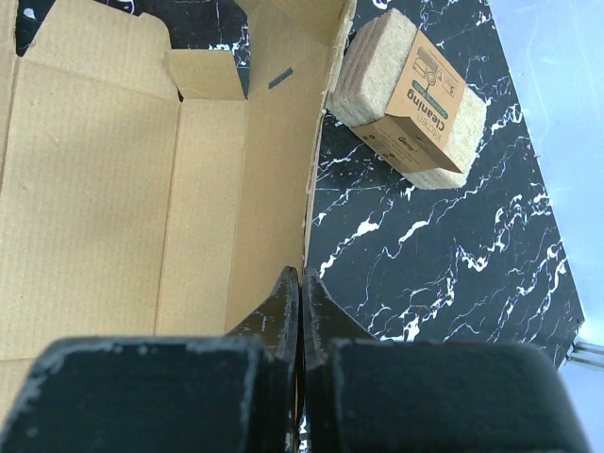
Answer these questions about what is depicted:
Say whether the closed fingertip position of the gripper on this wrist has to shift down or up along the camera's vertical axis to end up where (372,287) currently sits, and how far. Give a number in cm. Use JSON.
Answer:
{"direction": "down", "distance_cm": 3.6}

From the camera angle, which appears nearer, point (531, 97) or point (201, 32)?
point (201, 32)

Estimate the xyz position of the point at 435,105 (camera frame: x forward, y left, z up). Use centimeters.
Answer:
(33.6, -11.9, 11.5)

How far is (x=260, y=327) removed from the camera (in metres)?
0.087

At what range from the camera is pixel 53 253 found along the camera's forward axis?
216 millimetres

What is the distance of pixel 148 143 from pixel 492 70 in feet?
1.481

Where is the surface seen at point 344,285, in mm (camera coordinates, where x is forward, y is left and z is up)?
(339, -36, -50)

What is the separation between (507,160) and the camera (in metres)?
0.497

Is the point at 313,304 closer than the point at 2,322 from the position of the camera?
Yes

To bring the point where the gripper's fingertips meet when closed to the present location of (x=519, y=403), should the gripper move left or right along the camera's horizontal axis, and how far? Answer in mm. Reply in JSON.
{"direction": "right", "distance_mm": 20}

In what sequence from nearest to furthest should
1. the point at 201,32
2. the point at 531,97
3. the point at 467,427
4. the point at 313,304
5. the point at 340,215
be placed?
the point at 467,427 < the point at 313,304 < the point at 201,32 < the point at 340,215 < the point at 531,97

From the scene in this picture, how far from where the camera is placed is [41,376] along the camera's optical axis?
0.032 m

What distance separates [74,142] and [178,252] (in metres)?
0.092

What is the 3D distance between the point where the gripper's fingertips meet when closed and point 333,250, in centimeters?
18.6

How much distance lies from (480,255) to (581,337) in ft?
1.133

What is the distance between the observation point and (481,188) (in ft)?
1.519

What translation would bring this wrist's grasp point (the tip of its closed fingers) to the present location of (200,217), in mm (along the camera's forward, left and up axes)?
(105, 71, 28)

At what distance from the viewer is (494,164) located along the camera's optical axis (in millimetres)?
479

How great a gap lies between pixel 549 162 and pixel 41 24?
1.984 ft

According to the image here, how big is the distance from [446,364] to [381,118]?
296mm

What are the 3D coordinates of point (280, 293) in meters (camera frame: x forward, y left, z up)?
(0.111, 0.007, -0.019)

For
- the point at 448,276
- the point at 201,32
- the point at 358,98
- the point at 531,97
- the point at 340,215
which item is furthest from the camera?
the point at 531,97

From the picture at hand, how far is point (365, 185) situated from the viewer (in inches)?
14.03

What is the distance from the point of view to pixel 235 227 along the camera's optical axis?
256 mm

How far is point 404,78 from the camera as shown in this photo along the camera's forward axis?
316mm

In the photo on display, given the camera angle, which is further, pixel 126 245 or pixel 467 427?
pixel 126 245

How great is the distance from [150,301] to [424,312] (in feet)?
0.921
